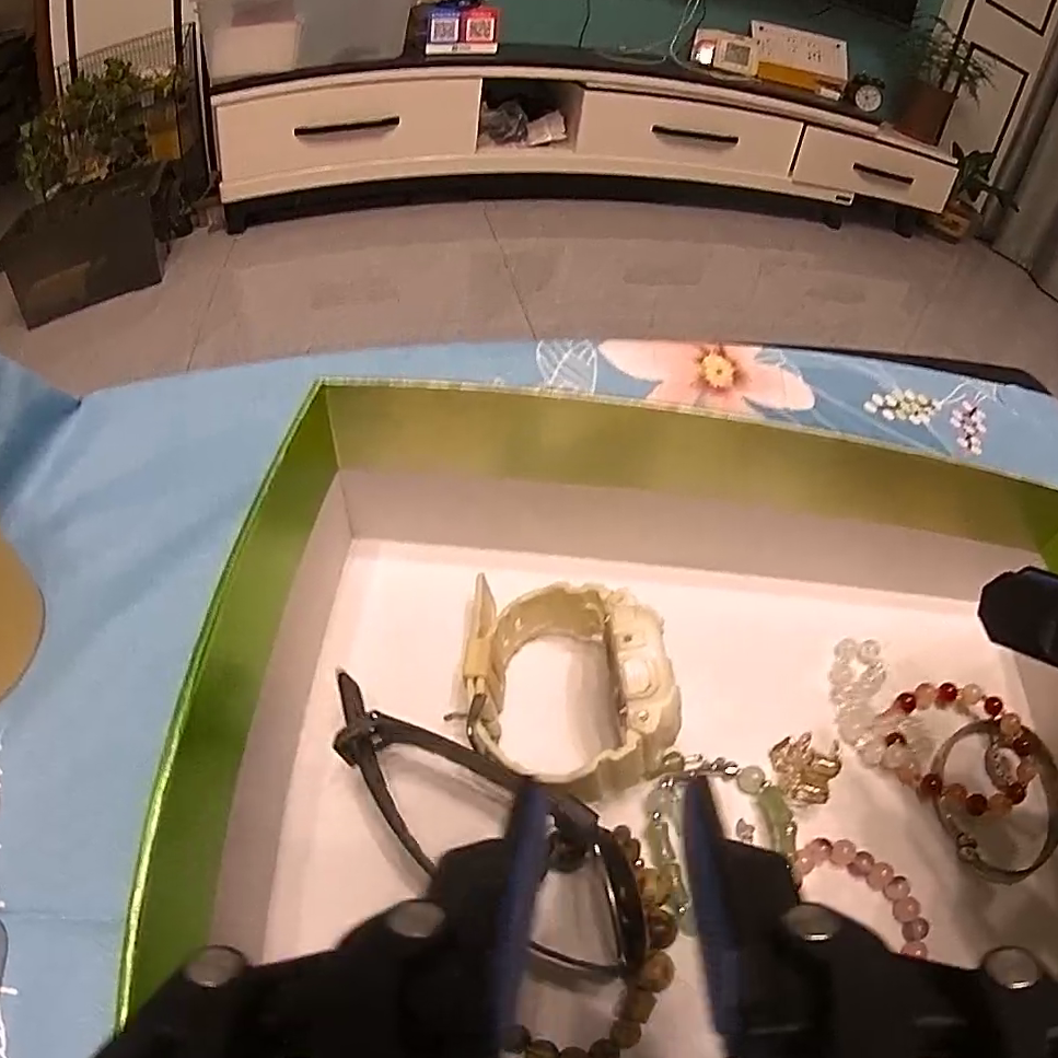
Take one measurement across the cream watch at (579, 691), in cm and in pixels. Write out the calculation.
Real span ≈ 6.2 cm
Endpoints: (463, 681), (680, 701)
Span in the image = √((680 - 463)² + (701 - 681)²) = 218 px
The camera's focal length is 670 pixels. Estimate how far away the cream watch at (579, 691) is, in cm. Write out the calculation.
Depth = focal length × real span / span in the image = 670 × 6.2 / 218 = 19.1 cm
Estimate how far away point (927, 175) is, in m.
1.544
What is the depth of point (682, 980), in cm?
16.6
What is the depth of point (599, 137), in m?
1.300
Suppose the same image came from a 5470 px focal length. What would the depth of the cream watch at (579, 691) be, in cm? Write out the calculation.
Depth = focal length × real span / span in the image = 5470 × 6.2 / 218 = 155.6 cm
